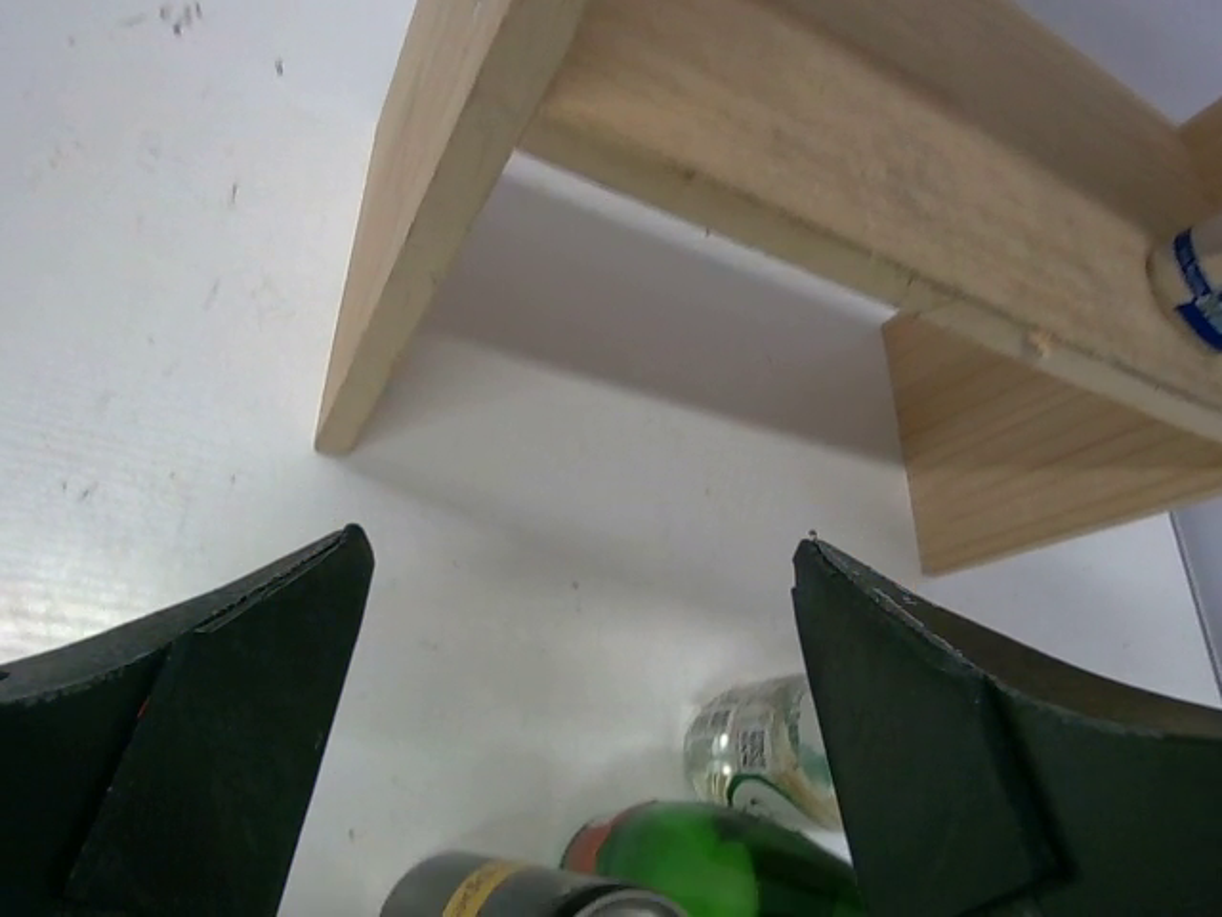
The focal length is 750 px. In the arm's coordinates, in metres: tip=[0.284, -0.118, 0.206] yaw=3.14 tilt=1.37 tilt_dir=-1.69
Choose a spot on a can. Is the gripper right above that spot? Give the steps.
Can: pixel (478, 889)
Where the gripper would land: (353, 690)
Offset right in the image ≈ 0.029 m
Offset up in the image ≈ -0.066 m
Image right, in the arm's axes = (cos(yaw), sin(yaw)) = (cos(3.14), sin(3.14)) = (-1.000, 0.002)
Image up, in the arm's axes = (-sin(yaw), cos(yaw)) = (-0.002, -1.000)
Move = offset right × image right + offset up × image up = 0.029 × (-1.000, 0.002) + (-0.066) × (-0.002, -1.000) = (-0.029, 0.066) m
Target = tip + move = (0.284, -0.118) + (-0.029, 0.066) = (0.255, -0.052) m
Distance to move = √((-0.029)² + 0.066²) = 0.072 m
Lined up (within 0.02 m)? 0.072 ≥ 0.02, so no
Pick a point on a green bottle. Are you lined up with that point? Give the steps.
Green bottle: pixel (716, 860)
Where the gripper would land: (353, 690)
Offset right in the image ≈ 0.102 m
Offset up in the image ≈ -0.059 m
Image right, in the arm's axes = (cos(yaw), sin(yaw)) = (cos(3.14), sin(3.14)) = (-1.000, 0.002)
Image up, in the arm's axes = (-sin(yaw), cos(yaw)) = (-0.002, -1.000)
Move = offset right × image right + offset up × image up = 0.102 × (-1.000, 0.002) + (-0.059) × (-0.002, -1.000) = (-0.102, 0.059) m
Target = tip + move = (0.284, -0.118) + (-0.102, 0.059) = (0.182, -0.059) m
Distance to move = √((-0.102)² + 0.059²) = 0.118 m
Lined up (within 0.02 m)? 0.118 ≥ 0.02, so no
